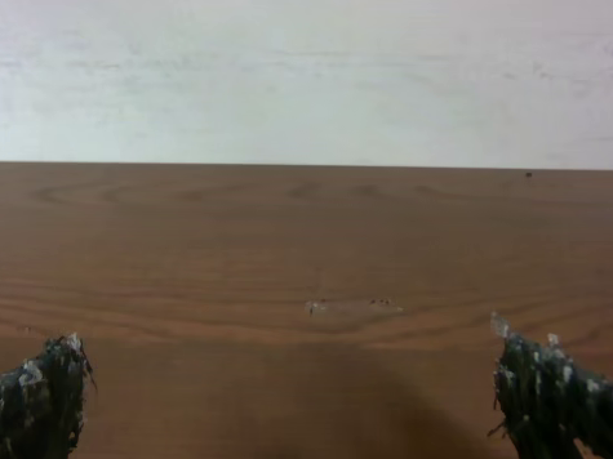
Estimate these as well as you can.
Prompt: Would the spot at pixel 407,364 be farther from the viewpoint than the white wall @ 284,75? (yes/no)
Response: No

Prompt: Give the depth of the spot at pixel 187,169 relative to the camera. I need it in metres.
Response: 0.592m

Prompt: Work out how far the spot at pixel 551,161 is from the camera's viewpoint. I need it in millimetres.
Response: 625mm

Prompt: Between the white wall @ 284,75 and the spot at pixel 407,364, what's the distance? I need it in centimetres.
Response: 40.2cm

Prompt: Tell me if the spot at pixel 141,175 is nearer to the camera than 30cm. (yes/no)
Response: No

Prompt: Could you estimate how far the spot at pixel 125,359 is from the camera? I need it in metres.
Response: 0.301m

